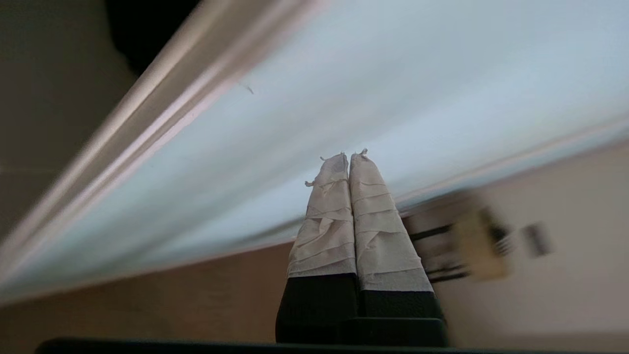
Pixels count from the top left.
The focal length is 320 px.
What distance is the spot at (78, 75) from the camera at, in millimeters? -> 477mm.
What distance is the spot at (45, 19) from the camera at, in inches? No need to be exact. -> 18in.
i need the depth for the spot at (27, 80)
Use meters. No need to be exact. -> 0.42m.
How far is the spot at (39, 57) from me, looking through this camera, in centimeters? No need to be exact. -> 44cm.
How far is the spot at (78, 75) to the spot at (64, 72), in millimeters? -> 18mm.
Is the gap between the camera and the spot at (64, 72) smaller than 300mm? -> No.
